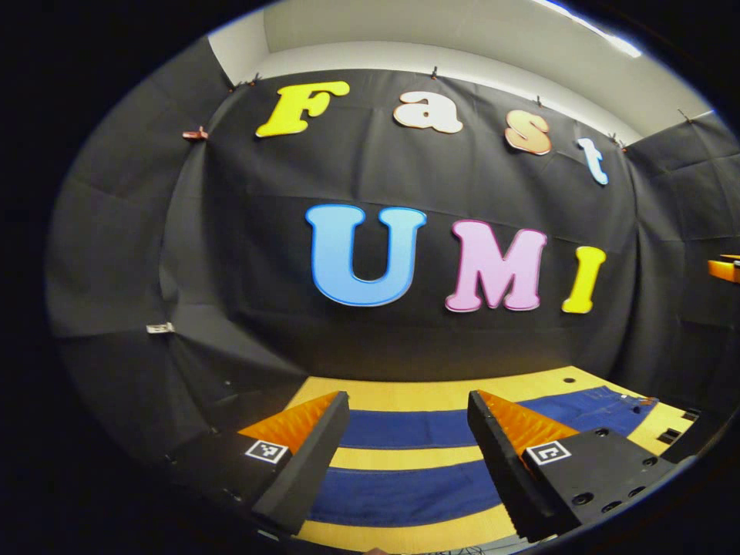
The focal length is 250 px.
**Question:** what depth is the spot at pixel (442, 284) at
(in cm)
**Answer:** 65.9 centimetres

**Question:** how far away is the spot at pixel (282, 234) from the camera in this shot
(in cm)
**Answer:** 64.2 centimetres

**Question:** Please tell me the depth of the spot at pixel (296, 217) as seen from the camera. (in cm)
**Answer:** 63.9 centimetres

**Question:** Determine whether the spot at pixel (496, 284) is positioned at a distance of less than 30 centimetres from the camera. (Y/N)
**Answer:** N

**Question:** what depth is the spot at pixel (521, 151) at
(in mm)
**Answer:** 618 millimetres

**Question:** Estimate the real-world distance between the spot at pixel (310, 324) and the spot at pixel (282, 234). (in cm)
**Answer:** 29.1 centimetres

